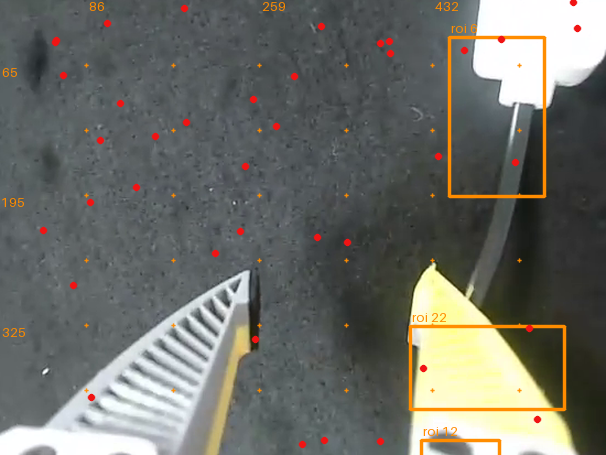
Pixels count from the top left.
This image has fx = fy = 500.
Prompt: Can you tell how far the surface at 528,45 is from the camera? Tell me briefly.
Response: 0.120 meters from the camera.

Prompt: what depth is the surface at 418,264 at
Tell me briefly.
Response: About 0.141 meters.

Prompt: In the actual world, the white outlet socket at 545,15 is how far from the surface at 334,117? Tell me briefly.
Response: About 0.059 meters apart.

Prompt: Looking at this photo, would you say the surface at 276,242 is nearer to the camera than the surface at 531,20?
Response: No.

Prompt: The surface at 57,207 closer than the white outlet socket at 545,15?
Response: No.

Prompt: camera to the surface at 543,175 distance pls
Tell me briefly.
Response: The camera is 0.134 meters from the surface at 543,175.

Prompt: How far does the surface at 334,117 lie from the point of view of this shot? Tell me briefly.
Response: I'd estimate 0.150 meters.

